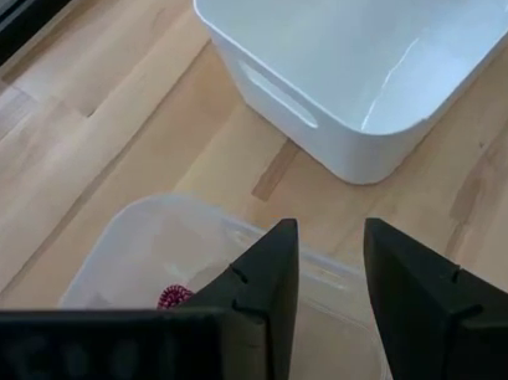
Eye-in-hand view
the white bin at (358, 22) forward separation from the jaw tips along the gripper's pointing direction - 22.3cm
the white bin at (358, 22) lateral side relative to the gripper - right
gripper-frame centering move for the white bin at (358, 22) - 3.7cm right, 5.2cm up
